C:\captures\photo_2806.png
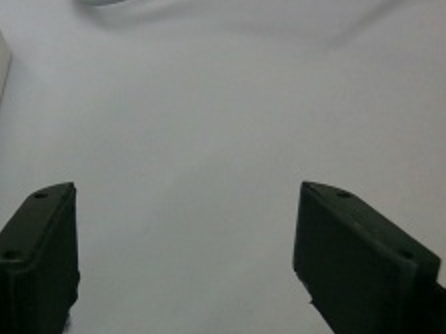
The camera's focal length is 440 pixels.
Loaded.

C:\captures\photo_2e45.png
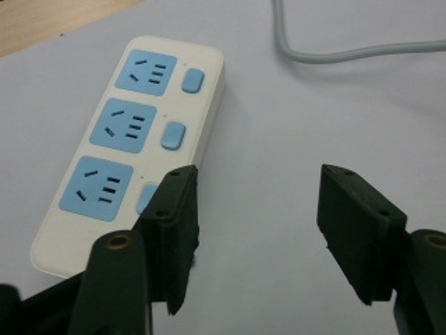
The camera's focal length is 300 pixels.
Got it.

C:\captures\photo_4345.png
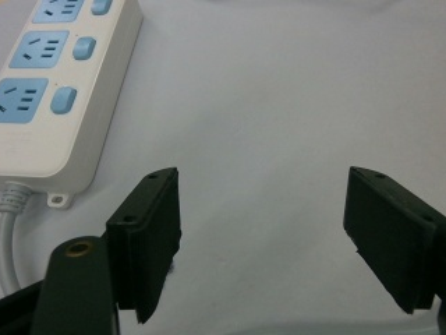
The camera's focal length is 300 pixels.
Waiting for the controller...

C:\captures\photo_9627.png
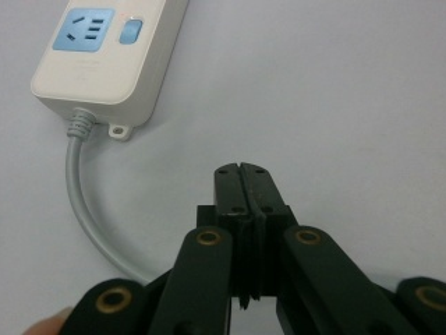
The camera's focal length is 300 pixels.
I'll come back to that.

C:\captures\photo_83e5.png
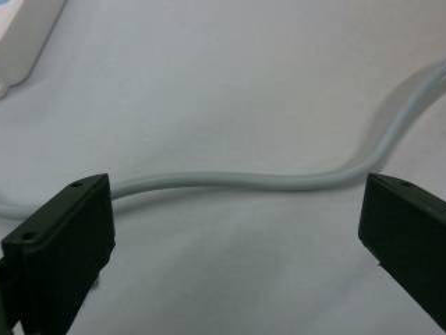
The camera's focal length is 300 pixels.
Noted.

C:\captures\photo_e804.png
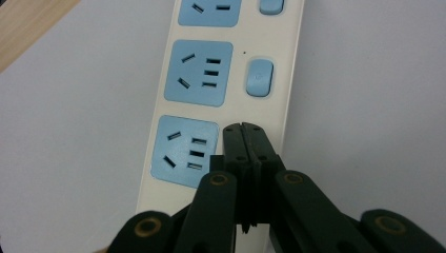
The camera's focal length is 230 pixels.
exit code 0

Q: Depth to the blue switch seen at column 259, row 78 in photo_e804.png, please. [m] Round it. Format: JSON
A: {"value_m": 0.11}
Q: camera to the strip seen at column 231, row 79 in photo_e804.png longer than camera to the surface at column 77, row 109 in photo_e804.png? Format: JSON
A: {"value": false}
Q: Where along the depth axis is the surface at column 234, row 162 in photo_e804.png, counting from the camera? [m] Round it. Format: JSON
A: {"value_m": 0.08}
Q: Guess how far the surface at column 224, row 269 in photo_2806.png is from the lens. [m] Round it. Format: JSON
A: {"value_m": 0.20}
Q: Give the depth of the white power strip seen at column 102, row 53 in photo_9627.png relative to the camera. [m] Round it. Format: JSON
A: {"value_m": 0.18}
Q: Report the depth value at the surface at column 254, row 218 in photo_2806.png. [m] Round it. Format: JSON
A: {"value_m": 0.21}
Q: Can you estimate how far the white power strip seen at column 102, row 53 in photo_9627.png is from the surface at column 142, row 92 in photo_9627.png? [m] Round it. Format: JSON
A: {"value_m": 0.03}
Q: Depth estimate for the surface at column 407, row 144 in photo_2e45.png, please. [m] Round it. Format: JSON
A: {"value_m": 0.21}
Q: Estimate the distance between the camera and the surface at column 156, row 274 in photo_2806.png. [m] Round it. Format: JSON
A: {"value_m": 0.19}
